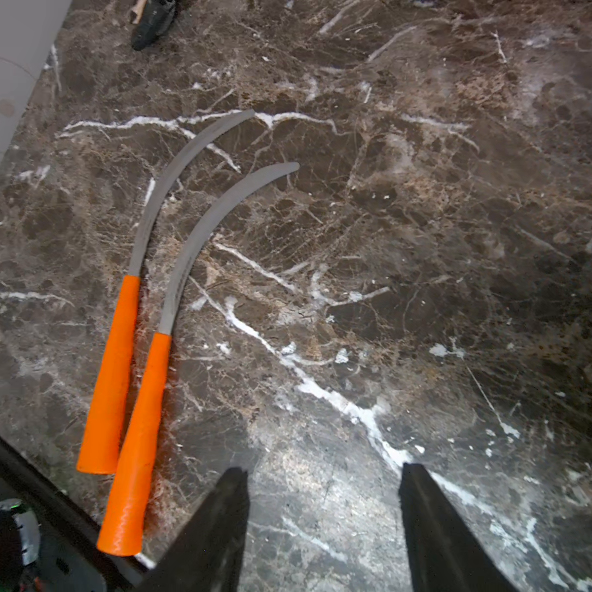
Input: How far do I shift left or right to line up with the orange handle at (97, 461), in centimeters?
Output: 17.0 centimeters to the left
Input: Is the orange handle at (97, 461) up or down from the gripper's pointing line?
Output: down
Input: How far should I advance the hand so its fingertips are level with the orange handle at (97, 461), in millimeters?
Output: 104 millimeters
